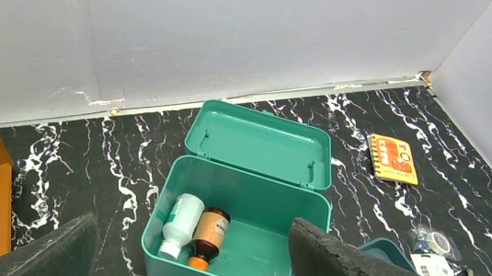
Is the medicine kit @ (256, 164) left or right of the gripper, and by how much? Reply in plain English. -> Lining my fingers up with the medicine kit @ (256, 164) takes a sideways move of 9 cm to the right.
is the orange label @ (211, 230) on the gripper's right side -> Yes.
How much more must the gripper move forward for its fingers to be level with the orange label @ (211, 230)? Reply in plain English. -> Moving straight along its axis, the tool tip reaches the level of the orange label @ (211, 230) after 20 cm.
